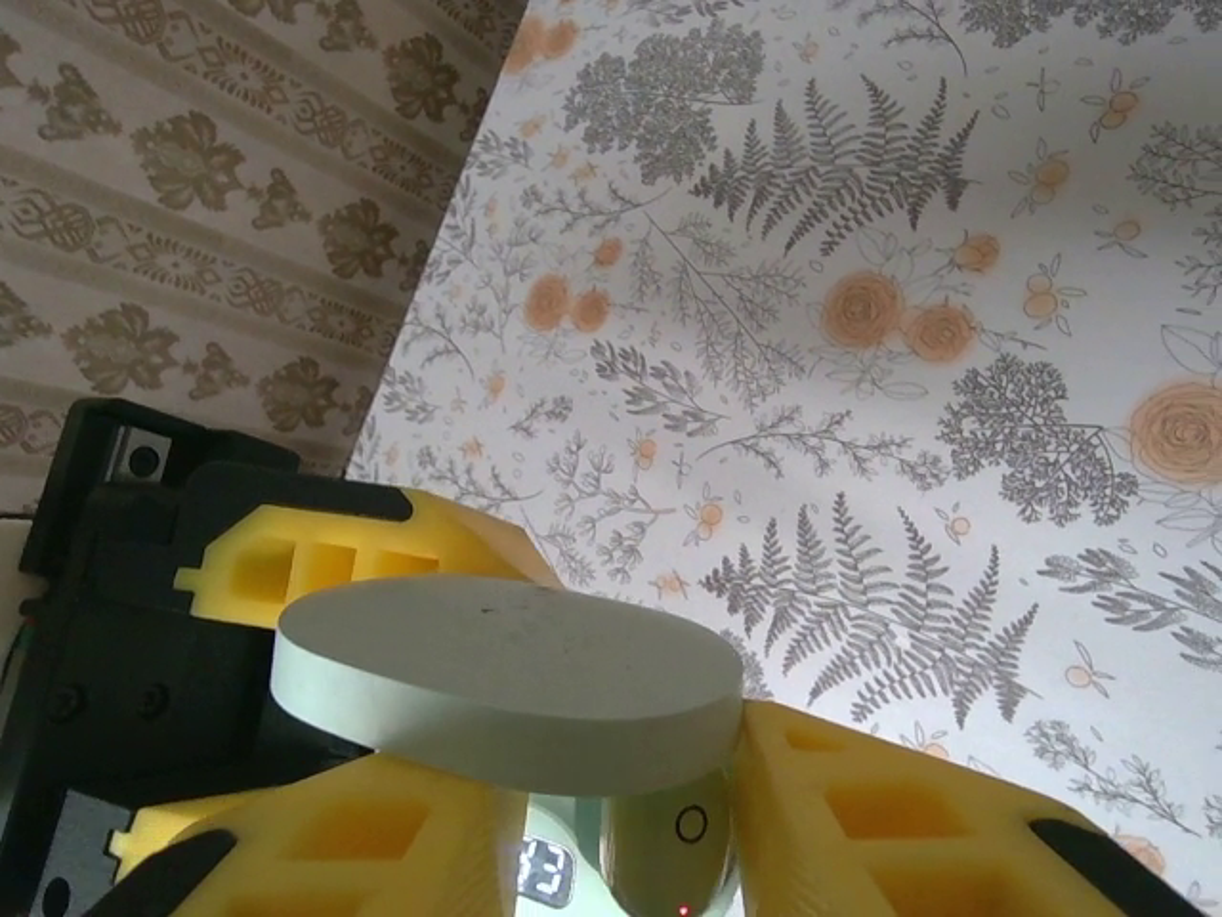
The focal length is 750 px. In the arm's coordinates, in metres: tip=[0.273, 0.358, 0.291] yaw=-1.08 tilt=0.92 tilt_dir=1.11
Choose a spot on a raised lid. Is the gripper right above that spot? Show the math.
Raised lid: at (506, 679)
Spot straight below the gripper: (1021, 677)
Error right in the picture ≈ 0.000 m
Error up in the picture ≈ 0.009 m
Picture right, in the arm's axes = (cos(yaw), sin(yaw)) = (cos(-1.08), sin(-1.08)) = (0.471, -0.882)
Picture up, in the arm's axes = (-sin(yaw), cos(yaw)) = (0.882, 0.471)
Move = error right * picture right + error up * picture up = 0.000 * (0.471, -0.882) + 0.009 * (0.882, 0.471) = (0.008, 0.004) m
New position = tip + move = (0.273, 0.358) + (0.008, 0.004) = (0.281, 0.362) m
Length of the move = sqrt(0.008^2 + 0.004^2) = 0.009 m
Lined up (within 0.02 m)? 0.009 < 0.02, so yes
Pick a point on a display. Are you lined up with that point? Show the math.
Display: at (541, 875)
Spot straight below the gripper: (1021, 677)
Error right in the picture ≈ -0.019 m
Error up in the picture ≈ -0.019 m
Picture right, in the arm's axes = (cos(yaw), sin(yaw)) = (cos(-1.08), sin(-1.08)) = (0.471, -0.882)
Picture up, in the arm's axes = (-sin(yaw), cos(yaw)) = (0.882, 0.471)
Move = error right * picture right + error up * picture up = -0.019 * (0.471, -0.882) + (-0.019) * (0.882, 0.471) = (-0.026, 0.008) m
New position = tip + move = (0.273, 0.358) + (-0.026, 0.008) = (0.247, 0.366) m
Length of the move = sqrt((-0.026)^2 + 0.008^2) = 0.027 m
Lined up (within 0.02 m)? 0.027 >= 0.02, so no
